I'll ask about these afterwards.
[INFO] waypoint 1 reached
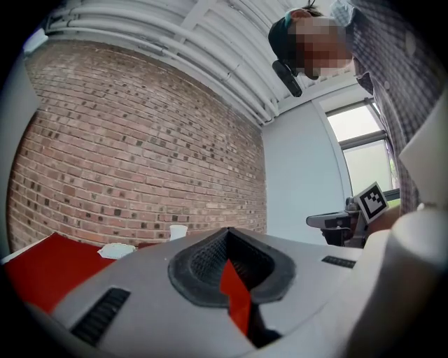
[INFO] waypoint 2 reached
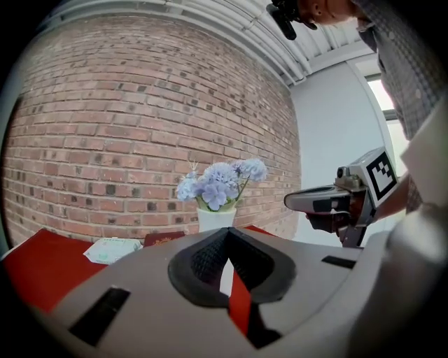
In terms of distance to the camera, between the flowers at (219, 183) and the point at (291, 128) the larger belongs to the point at (291, 128).
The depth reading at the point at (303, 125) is 117.1 centimeters.
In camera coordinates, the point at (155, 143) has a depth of 38.7 centimeters.
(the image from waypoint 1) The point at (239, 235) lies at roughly 9.1 centimeters from the camera.
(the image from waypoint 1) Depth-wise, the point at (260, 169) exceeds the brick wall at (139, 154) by 97.5 centimeters.
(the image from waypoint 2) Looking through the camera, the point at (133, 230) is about 32.8 centimeters away.
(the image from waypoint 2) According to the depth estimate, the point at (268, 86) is 88.0 centimeters from the camera.
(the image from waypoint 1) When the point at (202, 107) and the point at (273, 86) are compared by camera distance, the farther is the point at (273, 86).
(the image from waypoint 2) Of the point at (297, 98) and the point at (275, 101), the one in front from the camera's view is the point at (275, 101).
